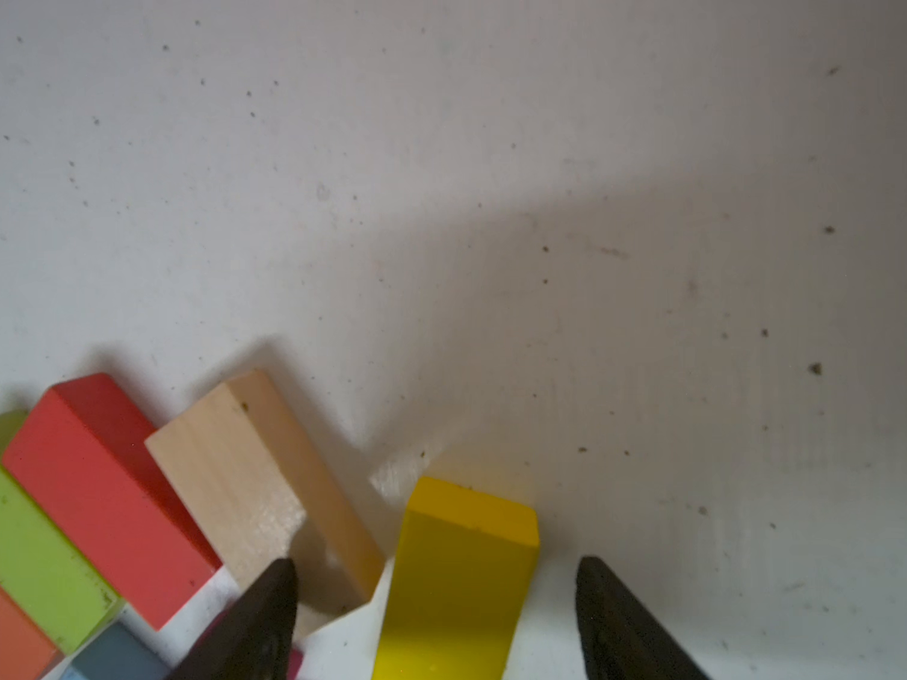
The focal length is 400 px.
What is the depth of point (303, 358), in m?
0.10
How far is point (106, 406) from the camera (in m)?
0.11
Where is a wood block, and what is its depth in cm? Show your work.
Position in the image: (469, 537)
Edge pixels: (388, 598), (515, 626)
Size in the image = √((515 - 388)² + (626 - 598)²) = 130 px
Physical size ≈ 2.9 cm
Depth = focal length · physical size / size in the image = 400 · 2.9 / 130 = 8.9 cm
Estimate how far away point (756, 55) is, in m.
0.08
